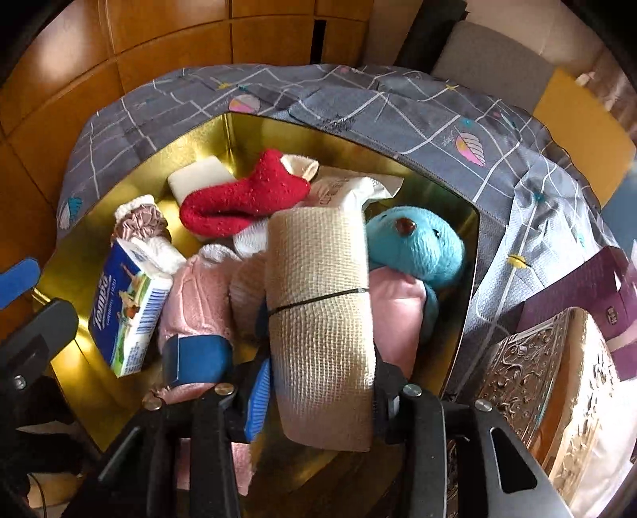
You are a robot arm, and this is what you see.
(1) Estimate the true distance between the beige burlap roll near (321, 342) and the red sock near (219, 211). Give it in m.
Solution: It comes to 0.112m.
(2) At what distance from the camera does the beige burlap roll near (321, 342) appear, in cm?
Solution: Roughly 9.1cm.
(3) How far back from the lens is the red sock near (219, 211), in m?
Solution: Close to 0.150m.
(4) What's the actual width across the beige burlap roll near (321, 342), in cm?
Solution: roughly 4.2cm
